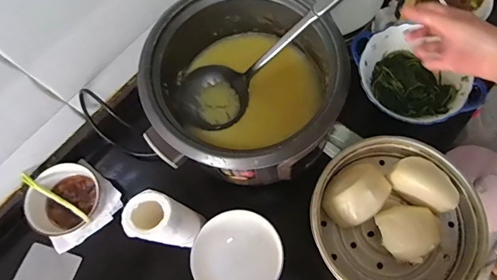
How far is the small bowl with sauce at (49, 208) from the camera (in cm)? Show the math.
Opposite edges: (24, 199), (100, 199)
Real size ≈ 12.8 cm
Apparent size = 100 - 24 = 76 px
Focal length ≈ 380 px
Depth = focal length * real size / apparent size = 380 * 12.8 / 76 = 64.0 cm
